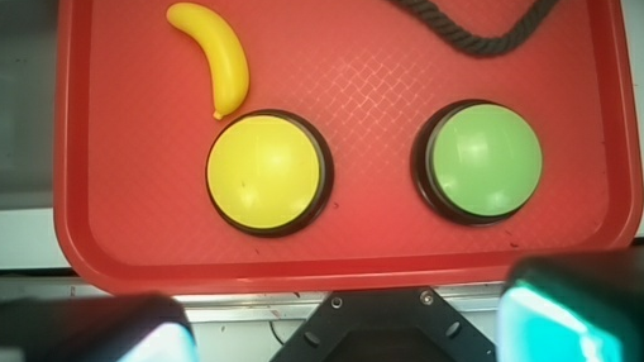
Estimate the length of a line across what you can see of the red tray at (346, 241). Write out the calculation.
Real size ≈ 41.5 cm
Opposite edges: (58, 92), (628, 70)
Size in the image = √((628 − 58)² + (92 − 70)²) = 570 px
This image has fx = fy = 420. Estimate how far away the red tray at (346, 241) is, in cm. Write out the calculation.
Distance from the camera = focal length × real size ÷ size in the image = 420 × 41.5 ÷ 570 = 30.6 cm
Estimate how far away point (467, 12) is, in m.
0.311
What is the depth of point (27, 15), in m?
0.312
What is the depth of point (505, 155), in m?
0.267
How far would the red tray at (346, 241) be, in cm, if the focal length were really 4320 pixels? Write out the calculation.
Distance from the camera = focal length × real size ÷ size in the image = 4320 × 41.5 ÷ 570 = 314.5 cm
